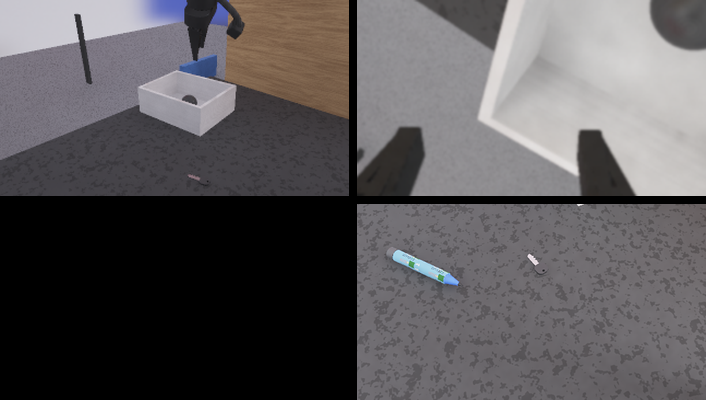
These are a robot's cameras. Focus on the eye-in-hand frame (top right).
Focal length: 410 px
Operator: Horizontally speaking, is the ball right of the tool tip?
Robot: yes
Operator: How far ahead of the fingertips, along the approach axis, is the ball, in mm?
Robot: approximately 77 mm
